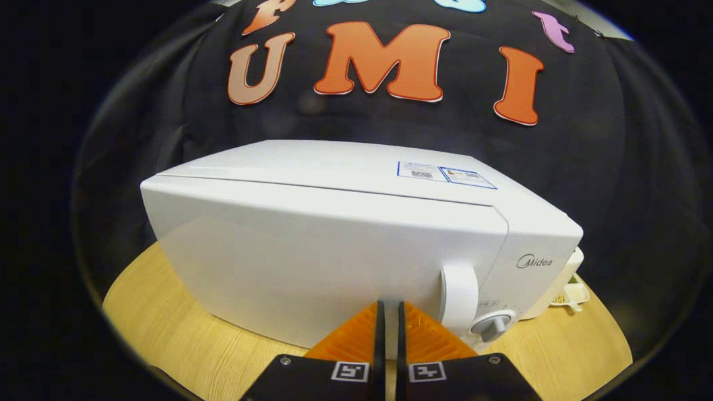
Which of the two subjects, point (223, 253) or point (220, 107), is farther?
point (220, 107)

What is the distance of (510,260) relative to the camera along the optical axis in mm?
104

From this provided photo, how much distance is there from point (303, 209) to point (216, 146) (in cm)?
82.3

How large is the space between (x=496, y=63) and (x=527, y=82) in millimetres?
108

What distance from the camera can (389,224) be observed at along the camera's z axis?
108 millimetres

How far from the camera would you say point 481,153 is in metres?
0.508

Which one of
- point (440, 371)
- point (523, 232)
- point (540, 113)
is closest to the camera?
point (440, 371)

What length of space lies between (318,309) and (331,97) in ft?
1.886

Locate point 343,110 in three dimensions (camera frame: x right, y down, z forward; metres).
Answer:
(-0.043, -0.279, 0.552)

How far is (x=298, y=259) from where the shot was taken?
5.18 inches

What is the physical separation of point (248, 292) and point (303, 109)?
56.8 centimetres

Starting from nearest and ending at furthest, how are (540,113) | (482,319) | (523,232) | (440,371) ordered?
(440,371) < (523,232) < (482,319) < (540,113)

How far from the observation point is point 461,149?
1.700 feet

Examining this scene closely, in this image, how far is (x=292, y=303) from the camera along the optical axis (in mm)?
158

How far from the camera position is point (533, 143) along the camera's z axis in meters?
0.453

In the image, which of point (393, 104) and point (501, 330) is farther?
point (393, 104)

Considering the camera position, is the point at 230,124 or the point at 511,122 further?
the point at 230,124

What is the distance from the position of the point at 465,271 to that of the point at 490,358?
0.208 ft

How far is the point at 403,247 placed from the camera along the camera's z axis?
0.113 m

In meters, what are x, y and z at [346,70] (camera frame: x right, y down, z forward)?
(-0.045, -0.403, 0.500)

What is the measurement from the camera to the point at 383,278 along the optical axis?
0.126 metres

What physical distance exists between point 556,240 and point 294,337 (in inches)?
10.58

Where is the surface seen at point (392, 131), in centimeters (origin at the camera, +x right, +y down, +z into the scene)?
(8.8, -20.9, 54.6)
